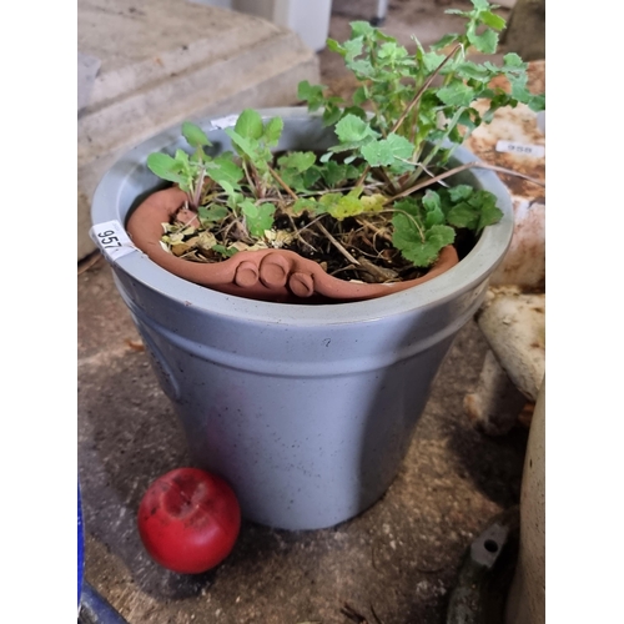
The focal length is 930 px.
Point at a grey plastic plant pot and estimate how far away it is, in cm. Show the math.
Pixel: (293, 360)
Edge pixels: (95, 206), (406, 442)
Apparent span = sqrt((406 - 95)^2 + (442 - 206)^2) = 390 px
Actual span ≈ 30.2 cm
Depth = focal length * actual span / apparent span = 930 * 30.2 / 390 = 72.0 cm
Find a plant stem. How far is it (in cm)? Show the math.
Pixel: (457, 171)
Edge pixels: (386, 201), (543, 182)
Apparent span = sqrt((543 - 386)^2 + (201 - 182)^2) = 158 px
Actual span ≈ 13.3 cm
Depth = focal length * actual span / apparent span = 930 * 13.3 / 158 = 78.3 cm
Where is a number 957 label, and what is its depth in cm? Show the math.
Pixel: (111, 240)
Edge pixels: (94, 226), (131, 252)
Apparent span = sqrt((131 - 94)^2 + (252 - 226)^2) = 45 px
Actual span ≈ 3.4 cm
Depth = focal length * actual span / apparent span = 930 * 3.4 / 45 = 70.3 cm
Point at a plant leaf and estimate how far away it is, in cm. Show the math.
Pixel: (417, 242)
Edge pixels: (393, 234), (451, 243)
Apparent span = sqrt((451 - 393)^2 + (243 - 234)^2) = 59 px
Actual span ≈ 4.5 cm
Depth = focal length * actual span / apparent span = 930 * 4.5 / 59 = 70.9 cm
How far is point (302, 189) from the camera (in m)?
0.793
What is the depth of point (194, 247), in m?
0.758
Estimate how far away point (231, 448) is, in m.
0.793
